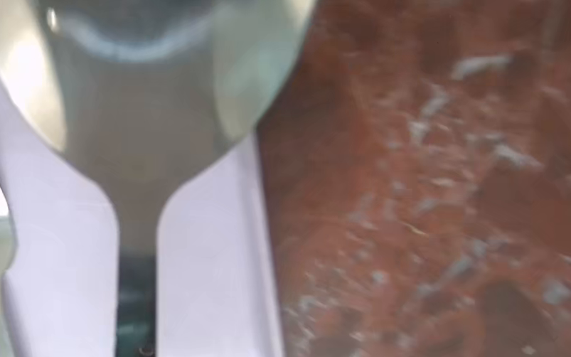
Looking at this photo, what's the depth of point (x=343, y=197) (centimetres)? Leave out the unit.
17.3

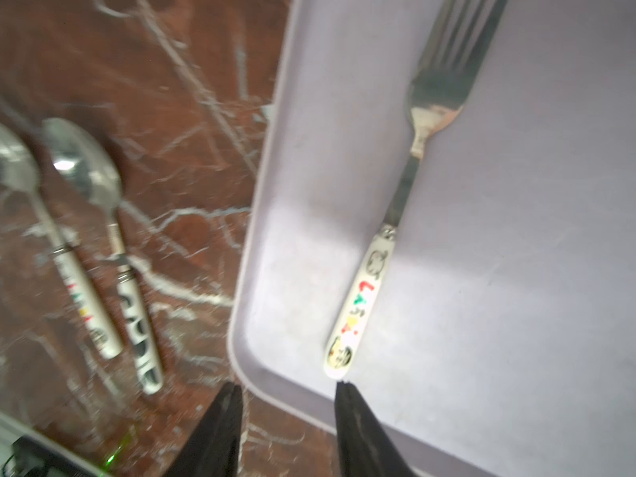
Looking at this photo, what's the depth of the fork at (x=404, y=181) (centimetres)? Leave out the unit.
13.1

